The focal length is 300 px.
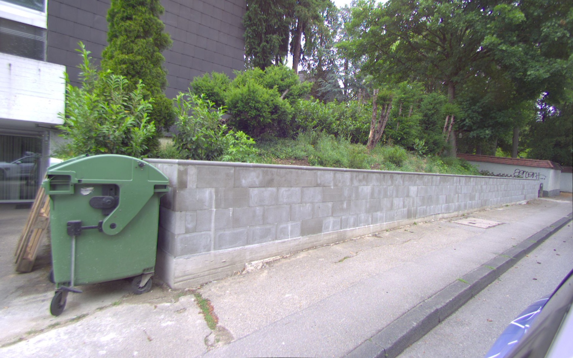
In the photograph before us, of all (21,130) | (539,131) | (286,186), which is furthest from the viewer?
(539,131)

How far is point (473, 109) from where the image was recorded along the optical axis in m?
17.1

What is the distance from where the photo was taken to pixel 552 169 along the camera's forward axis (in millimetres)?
18669

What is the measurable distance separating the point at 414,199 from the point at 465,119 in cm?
1348

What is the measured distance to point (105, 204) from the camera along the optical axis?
9.06 feet

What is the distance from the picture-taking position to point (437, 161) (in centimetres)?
1284

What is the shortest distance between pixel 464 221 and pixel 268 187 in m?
6.24

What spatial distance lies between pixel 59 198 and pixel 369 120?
10.7 metres

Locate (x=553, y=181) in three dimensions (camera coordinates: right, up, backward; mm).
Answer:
(17045, -372, -18662)

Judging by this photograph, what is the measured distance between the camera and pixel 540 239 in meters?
6.40

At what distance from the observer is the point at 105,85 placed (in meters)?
4.42

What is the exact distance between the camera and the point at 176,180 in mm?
3341

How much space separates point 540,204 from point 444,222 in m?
9.79

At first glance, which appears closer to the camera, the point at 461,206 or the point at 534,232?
the point at 534,232

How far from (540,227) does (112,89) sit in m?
10.0

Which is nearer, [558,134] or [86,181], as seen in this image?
[86,181]

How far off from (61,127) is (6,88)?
4111 millimetres

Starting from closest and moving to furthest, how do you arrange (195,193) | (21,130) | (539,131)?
(195,193) < (21,130) < (539,131)

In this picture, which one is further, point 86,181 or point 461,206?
point 461,206

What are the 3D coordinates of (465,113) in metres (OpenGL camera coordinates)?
(10.47, 3.44, -16.94)

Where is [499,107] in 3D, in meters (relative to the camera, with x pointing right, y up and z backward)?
(11.94, 3.59, -16.33)

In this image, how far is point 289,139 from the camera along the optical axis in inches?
335

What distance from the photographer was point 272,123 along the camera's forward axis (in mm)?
7721
